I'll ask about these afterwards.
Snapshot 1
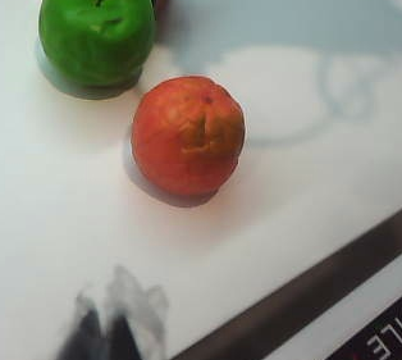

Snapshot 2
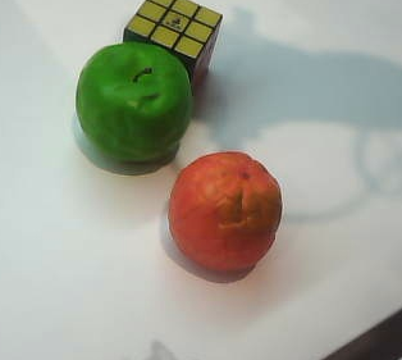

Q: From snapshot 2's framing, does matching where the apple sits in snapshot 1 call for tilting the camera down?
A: Yes
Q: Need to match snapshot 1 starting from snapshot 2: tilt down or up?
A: Down
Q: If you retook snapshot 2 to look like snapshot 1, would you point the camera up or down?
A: Down
